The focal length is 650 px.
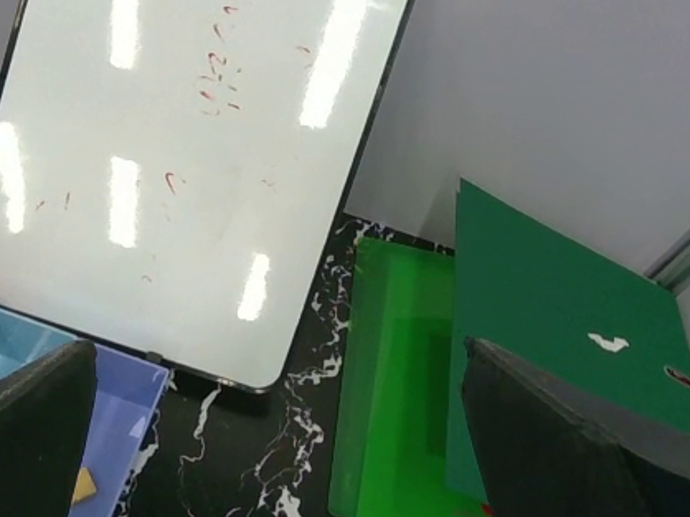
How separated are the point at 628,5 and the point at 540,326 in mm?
269

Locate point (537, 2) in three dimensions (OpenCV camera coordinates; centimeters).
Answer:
(15.8, -21.2, 55.5)

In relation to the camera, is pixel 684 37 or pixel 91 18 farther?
pixel 684 37

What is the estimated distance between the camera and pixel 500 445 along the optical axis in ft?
0.413

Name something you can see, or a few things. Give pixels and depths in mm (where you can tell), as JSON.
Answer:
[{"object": "binder", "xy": [538, 347], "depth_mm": 545}, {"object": "tan block", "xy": [85, 484]}, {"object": "whiteboard", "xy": [192, 116], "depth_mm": 515}]

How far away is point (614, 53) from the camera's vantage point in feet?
1.888

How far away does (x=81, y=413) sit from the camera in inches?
5.32

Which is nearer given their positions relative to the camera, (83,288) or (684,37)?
(83,288)

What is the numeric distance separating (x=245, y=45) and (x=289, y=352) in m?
0.253

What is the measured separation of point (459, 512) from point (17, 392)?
19.90 inches

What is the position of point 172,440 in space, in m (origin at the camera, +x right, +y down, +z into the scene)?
(-0.142, 0.149, 0.517)

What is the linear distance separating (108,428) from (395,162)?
1.272 ft

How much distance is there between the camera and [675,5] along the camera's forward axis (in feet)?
1.776

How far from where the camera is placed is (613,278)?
668 mm

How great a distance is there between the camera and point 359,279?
0.689 m

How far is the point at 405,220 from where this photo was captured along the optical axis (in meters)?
0.745

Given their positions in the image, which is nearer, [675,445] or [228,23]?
[675,445]

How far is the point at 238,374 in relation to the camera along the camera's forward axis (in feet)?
1.773
